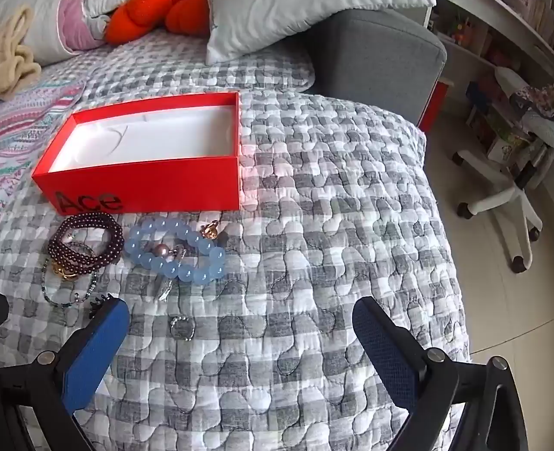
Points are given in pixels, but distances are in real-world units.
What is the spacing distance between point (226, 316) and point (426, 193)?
0.783 ft

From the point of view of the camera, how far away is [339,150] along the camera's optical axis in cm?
26.8

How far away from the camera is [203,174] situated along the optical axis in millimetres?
176

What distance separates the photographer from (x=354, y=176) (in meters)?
0.248

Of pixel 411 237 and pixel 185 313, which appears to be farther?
pixel 411 237

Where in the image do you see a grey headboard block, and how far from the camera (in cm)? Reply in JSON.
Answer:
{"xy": [381, 52], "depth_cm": 30.2}

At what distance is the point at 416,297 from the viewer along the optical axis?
18.7 cm

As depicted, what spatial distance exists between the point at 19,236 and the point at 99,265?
0.124 meters

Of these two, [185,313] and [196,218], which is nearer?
[185,313]

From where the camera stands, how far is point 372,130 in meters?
0.295

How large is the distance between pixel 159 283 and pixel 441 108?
5.502ft

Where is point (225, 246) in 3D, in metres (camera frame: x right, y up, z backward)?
(-0.038, -0.016, -0.195)

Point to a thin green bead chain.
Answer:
(67,294)

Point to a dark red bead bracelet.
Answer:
(85, 244)

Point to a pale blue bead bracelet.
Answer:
(176, 251)

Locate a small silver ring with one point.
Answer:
(182,327)

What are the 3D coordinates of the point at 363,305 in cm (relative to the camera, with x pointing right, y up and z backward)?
(3.4, -3.1, -9.6)

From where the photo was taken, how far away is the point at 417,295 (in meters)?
0.188

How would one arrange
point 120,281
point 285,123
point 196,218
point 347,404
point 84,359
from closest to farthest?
point 84,359, point 347,404, point 120,281, point 196,218, point 285,123

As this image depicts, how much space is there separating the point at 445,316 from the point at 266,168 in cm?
20.9

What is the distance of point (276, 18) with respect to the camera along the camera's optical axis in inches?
12.44

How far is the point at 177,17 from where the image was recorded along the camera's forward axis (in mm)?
473

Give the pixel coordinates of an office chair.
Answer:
[522,177]
